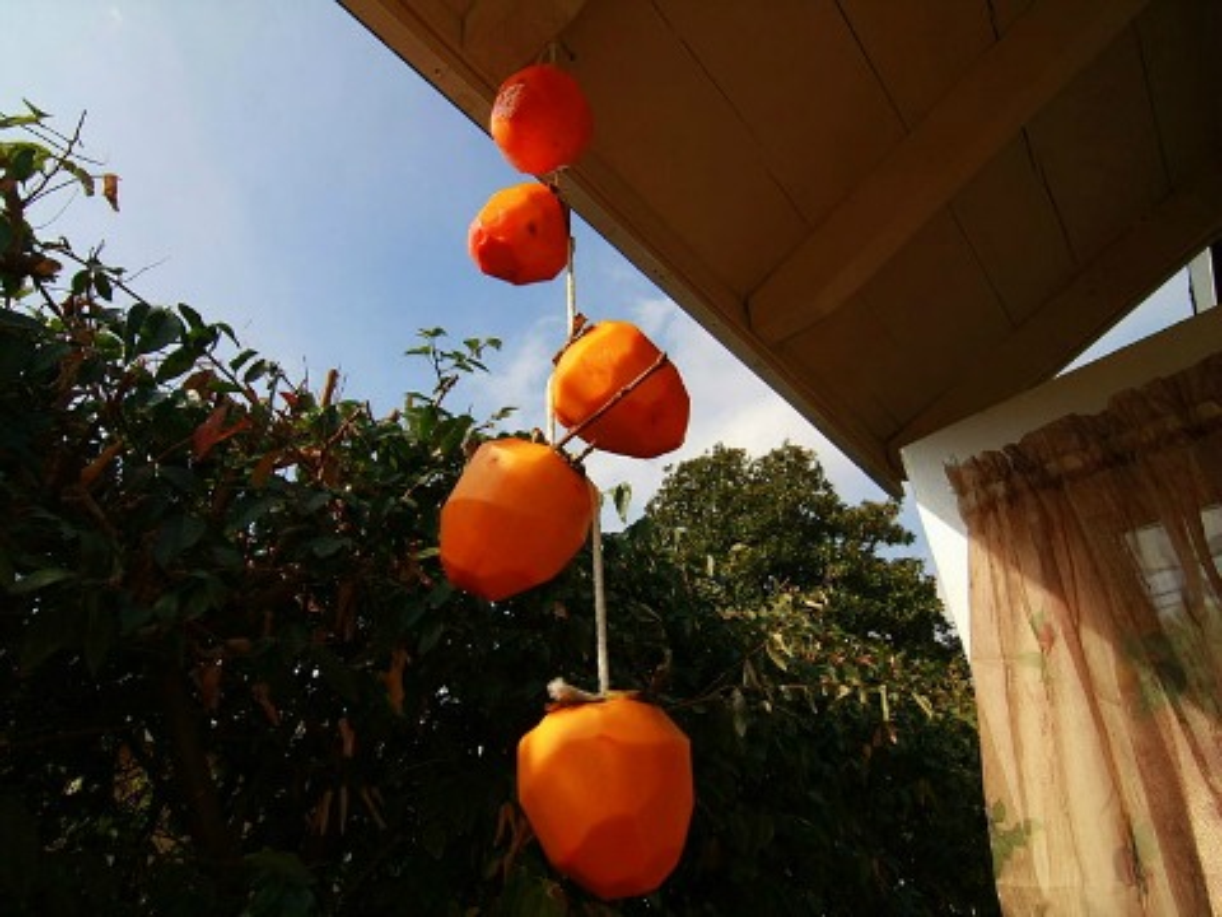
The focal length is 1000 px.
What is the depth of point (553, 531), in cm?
41.6
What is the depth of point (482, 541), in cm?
40.7
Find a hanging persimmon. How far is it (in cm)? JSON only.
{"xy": [609, 793], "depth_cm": 37.3}
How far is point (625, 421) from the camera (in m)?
0.437
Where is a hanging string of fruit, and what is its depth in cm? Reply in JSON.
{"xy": [548, 520], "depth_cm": 41.2}
